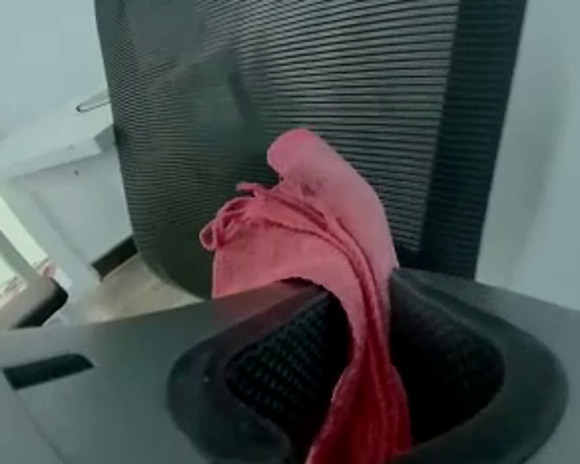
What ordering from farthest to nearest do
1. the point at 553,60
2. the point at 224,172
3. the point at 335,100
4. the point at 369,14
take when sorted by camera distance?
the point at 224,172, the point at 335,100, the point at 369,14, the point at 553,60

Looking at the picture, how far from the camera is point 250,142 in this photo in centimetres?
24.6

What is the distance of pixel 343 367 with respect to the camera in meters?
0.120

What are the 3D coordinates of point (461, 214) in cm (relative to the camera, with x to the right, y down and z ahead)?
(10.0, -0.6, 16.4)

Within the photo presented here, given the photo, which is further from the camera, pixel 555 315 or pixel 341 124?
pixel 341 124

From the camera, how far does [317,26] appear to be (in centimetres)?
15.8

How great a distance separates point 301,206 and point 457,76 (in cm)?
10.4

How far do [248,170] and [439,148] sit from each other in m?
0.163

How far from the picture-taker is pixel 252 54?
0.203m

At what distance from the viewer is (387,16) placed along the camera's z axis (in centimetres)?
12.9

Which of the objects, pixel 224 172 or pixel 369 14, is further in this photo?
pixel 224 172

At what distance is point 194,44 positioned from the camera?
0.798 ft

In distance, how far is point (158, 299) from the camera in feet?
4.145

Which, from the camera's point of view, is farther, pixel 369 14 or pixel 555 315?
pixel 369 14

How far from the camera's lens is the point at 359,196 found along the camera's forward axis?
0.385ft

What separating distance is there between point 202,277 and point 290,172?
28.0cm

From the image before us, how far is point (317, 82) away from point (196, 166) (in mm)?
175

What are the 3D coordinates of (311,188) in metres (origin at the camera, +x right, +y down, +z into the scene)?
(0.008, -0.017, 0.121)

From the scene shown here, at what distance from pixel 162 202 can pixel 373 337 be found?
0.324 meters

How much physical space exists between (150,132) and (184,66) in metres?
0.110

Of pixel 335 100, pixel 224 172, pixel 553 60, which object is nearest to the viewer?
pixel 553 60

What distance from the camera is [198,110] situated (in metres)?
0.277

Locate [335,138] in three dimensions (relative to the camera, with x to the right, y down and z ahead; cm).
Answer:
(2.9, -6.0, 19.1)
